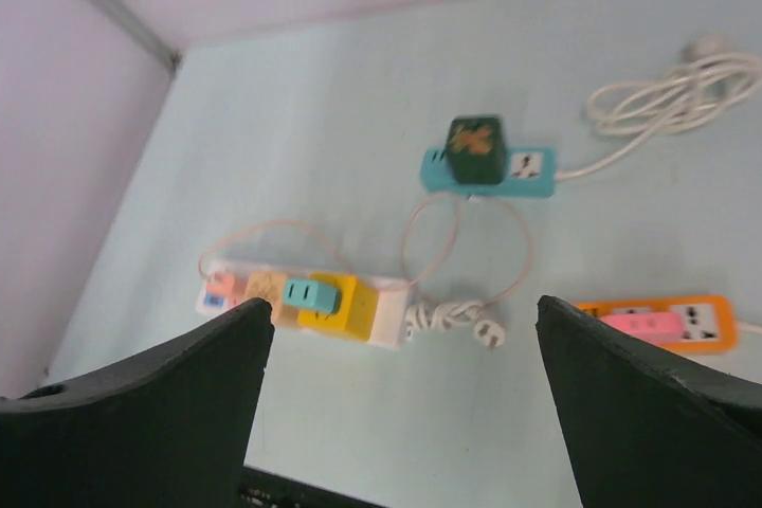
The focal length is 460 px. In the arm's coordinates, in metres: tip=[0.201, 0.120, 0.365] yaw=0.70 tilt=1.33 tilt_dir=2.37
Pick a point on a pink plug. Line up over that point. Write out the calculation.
Pink plug: pixel (654, 327)
Going straight down, the gripper lands at: (537, 412)
Offset right in the image ≈ 0.113 m
Offset up in the image ≈ 0.061 m
Image right, in the arm's axes = (cos(yaw), sin(yaw)) = (cos(0.70), sin(0.70)) = (0.765, 0.644)
Image up, in the arm's axes = (-sin(yaw), cos(yaw)) = (-0.644, 0.765)
Move = offset right × image right + offset up × image up = 0.113 × (0.765, 0.644) + 0.061 × (-0.644, 0.765) = (0.047, 0.119) m
New position = tip + move = (0.201, 0.120) + (0.047, 0.119) = (0.248, 0.239) m
Length of the move = √(0.047² + 0.119²) = 0.128 m
Lined up before the move (within 0.02 m)? 0.128 ≥ 0.02, so no
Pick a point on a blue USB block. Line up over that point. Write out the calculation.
Blue USB block: pixel (312, 295)
Going straight down, the gripper lands at: (537, 412)
Offset right in the image ≈ -0.178 m
Offset up in the image ≈ 0.098 m
Image right, in the arm's axes = (cos(yaw), sin(yaw)) = (cos(0.70), sin(0.70)) = (0.765, 0.644)
Image up, in the arm's axes = (-sin(yaw), cos(yaw)) = (-0.644, 0.765)
Move = offset right × image right + offset up × image up = -0.178 × (0.765, 0.644) + 0.098 × (-0.644, 0.765) = (-0.199, -0.040) m
New position = tip + move = (0.201, 0.120) + (-0.199, -0.040) = (0.002, 0.080) m
Length of the move = √((-0.199)² + (-0.040)²) = 0.203 m
Lined up before the move (within 0.02 m)? 0.203 ≥ 0.02, so no
